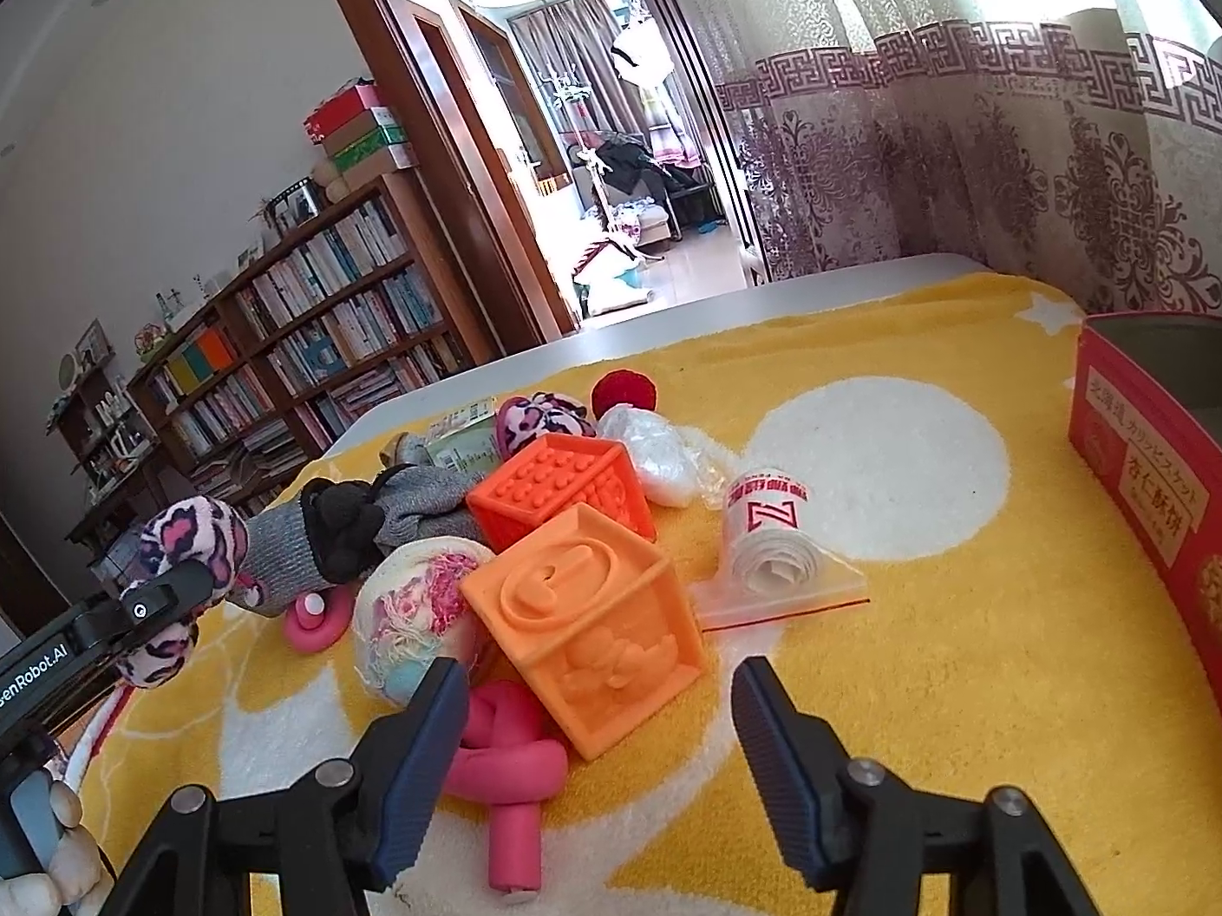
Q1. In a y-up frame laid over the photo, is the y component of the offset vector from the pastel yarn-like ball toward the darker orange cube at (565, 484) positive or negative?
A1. positive

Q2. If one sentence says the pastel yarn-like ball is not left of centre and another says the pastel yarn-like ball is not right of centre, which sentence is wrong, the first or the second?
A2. the first

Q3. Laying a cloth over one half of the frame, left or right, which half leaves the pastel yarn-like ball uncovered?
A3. right

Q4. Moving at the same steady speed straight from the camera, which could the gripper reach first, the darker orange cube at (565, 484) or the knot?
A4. the knot

